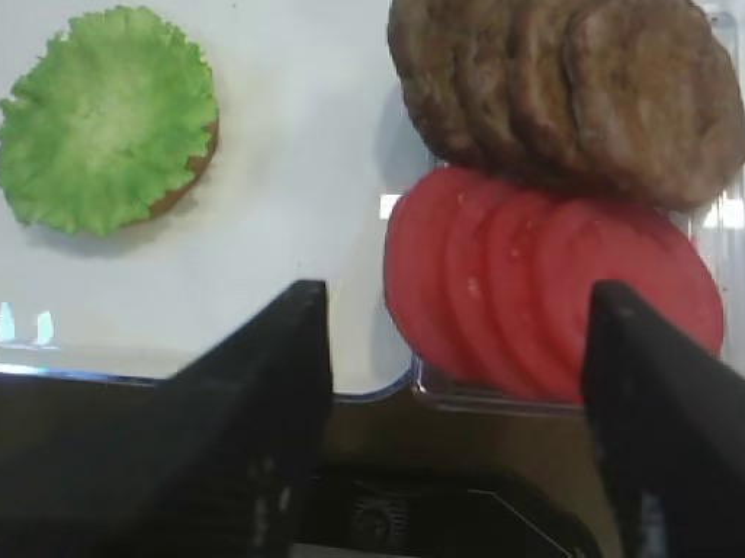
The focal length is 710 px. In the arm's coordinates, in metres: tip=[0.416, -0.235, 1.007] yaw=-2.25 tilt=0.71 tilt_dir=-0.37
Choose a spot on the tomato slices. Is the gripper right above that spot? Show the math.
Tomato slices: at (551, 298)
Going straight down, the gripper lands at: (555, 367)
Offset right in the picture ~ 0.000 m
Offset up in the picture ~ 0.024 m
Picture right, in the arm's axes = (cos(yaw), sin(yaw)) = (cos(-2.25), sin(-2.25)) = (-0.628, -0.778)
Picture up, in the arm's axes = (-sin(yaw), cos(yaw)) = (0.778, -0.628)
Move = offset right * picture right + offset up * picture up = 0.000 * (-0.628, -0.778) + 0.024 * (0.778, -0.628) = (0.019, -0.015) m
New position = tip + move = (0.416, -0.235) + (0.019, -0.015) = (0.435, -0.250) m
Distance to move = sqrt(0.019**2 + (-0.015)**2) = 0.024 m
Lined up (within 0.02 m)? 0.024 >= 0.02, so no
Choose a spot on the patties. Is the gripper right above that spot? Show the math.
Patties: at (578, 83)
Going straight down, the gripper lands at: (555, 367)
Offset right in the picture ~ 0.014 m
Offset up in the picture ~ 0.100 m
Picture right, in the arm's axes = (cos(yaw), sin(yaw)) = (cos(-2.25), sin(-2.25)) = (-0.628, -0.778)
Picture up, in the arm's axes = (-sin(yaw), cos(yaw)) = (0.778, -0.628)
Move = offset right * picture right + offset up * picture up = 0.014 * (-0.628, -0.778) + 0.100 * (0.778, -0.628) = (0.069, -0.074) m
New position = tip + move = (0.416, -0.235) + (0.069, -0.074) = (0.485, -0.309) m
Distance to move = sqrt(0.069**2 + (-0.074)**2) = 0.101 m
Lined up (within 0.02 m)? 0.101 >= 0.02, so no
